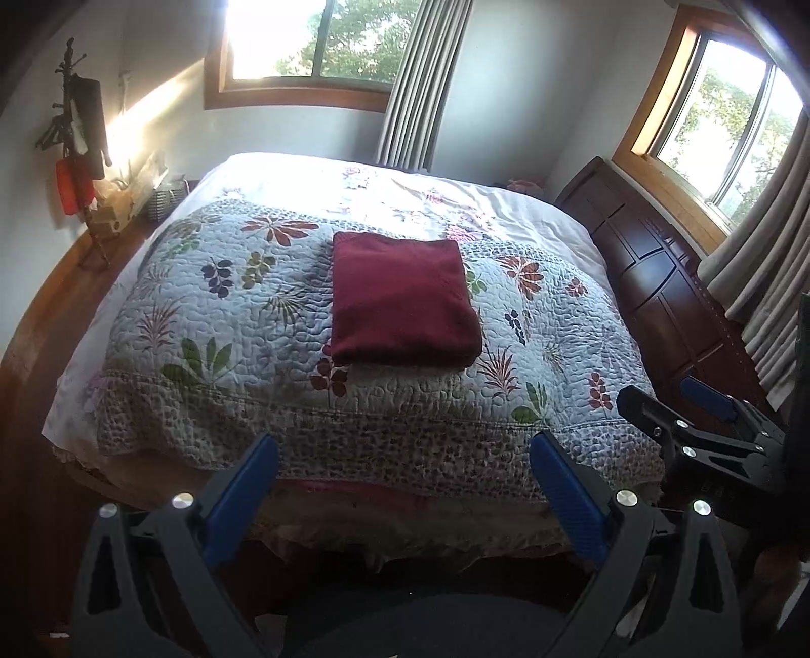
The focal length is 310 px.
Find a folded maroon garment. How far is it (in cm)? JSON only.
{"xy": [403, 301], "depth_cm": 48.4}
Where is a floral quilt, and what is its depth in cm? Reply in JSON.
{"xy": [243, 324], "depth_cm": 47.9}
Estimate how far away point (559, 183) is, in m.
1.858
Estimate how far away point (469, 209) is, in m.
1.276
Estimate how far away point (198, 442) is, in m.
0.432
